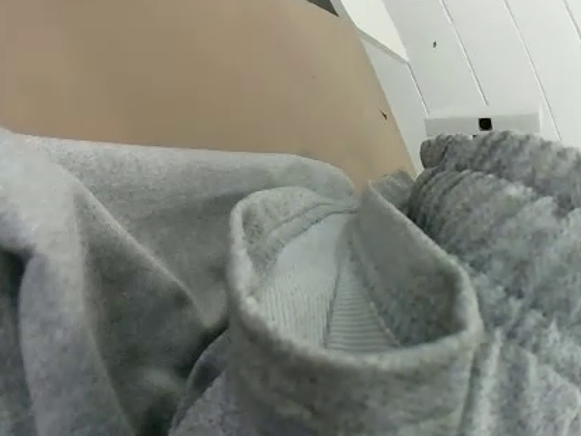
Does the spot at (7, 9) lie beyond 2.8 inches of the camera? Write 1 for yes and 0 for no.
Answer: 1
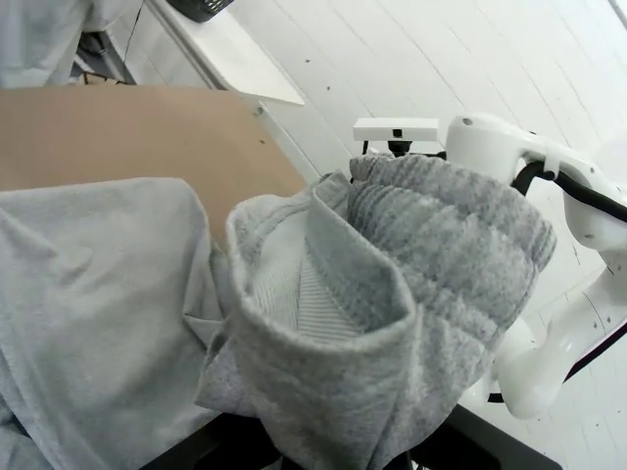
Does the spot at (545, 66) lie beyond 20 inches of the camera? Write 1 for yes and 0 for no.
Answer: 1
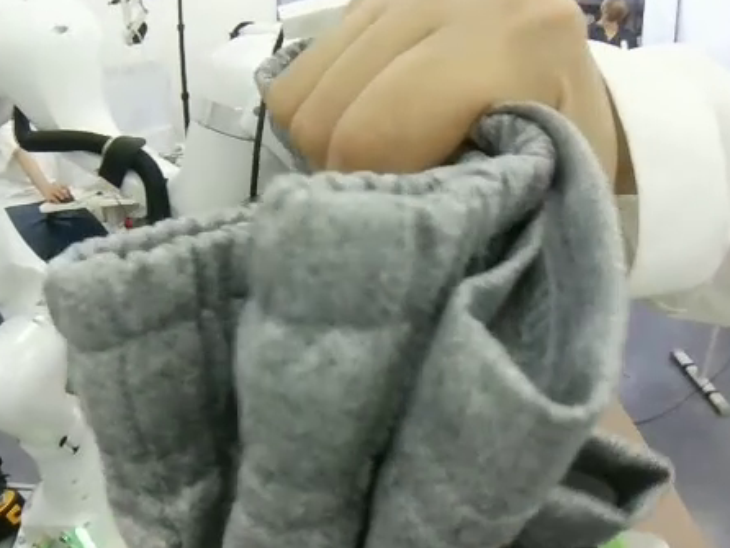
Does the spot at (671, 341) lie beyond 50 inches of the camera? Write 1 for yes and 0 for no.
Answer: 1
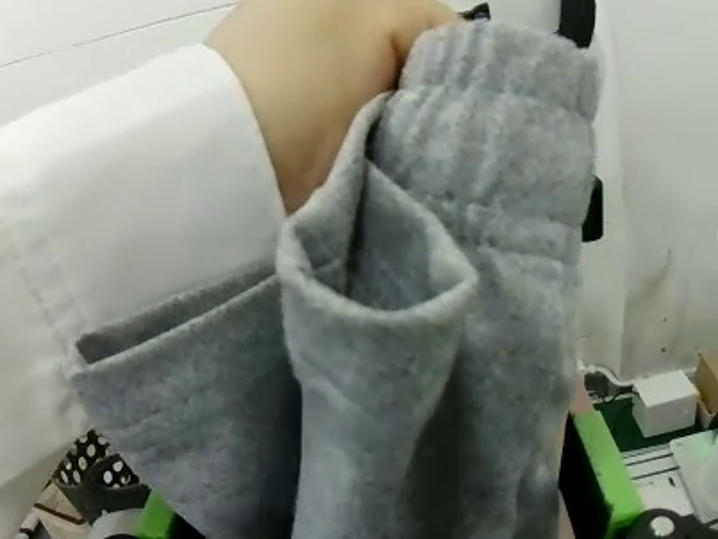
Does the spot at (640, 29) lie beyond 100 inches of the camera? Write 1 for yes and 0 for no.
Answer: 0
